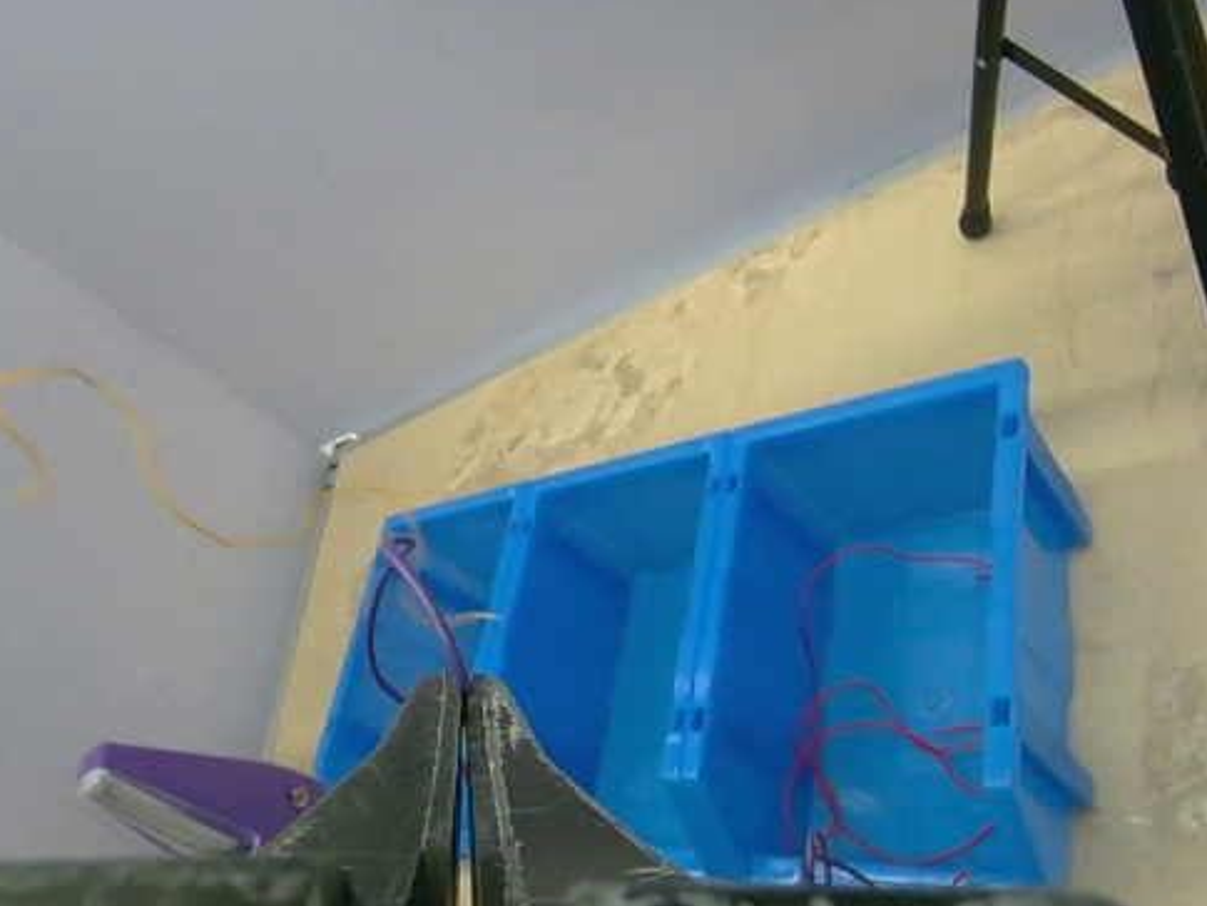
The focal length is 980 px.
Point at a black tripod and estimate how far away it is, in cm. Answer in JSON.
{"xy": [1193, 138], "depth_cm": 37.9}
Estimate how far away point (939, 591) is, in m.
0.537
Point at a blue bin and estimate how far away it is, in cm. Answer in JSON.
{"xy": [939, 466], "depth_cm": 51.1}
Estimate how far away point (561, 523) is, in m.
0.651
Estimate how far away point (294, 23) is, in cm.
71.0
